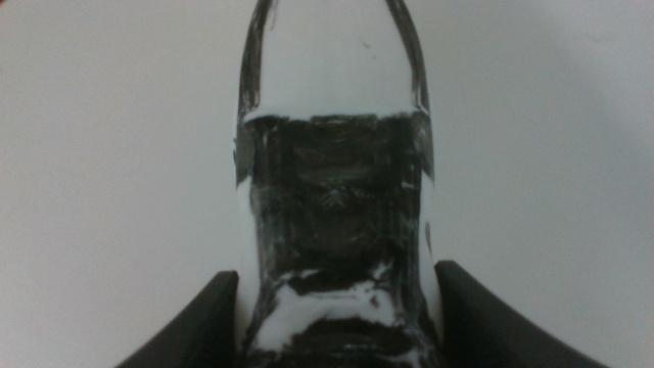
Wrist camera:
Input: Which is farther out, the shoe at pixel (332,204) or pixel (419,33)?
Output: pixel (419,33)
Input: At what distance from the camera does pixel (263,264) appear (meters)? Digits only.
Output: 0.088
Input: is pixel (342,170) nearer to camera compared to pixel (535,263)
Reply YES or NO.
Output: YES.
Input: Which is nearer in depth, pixel (411,15) or pixel (449,325)?
Output: pixel (449,325)
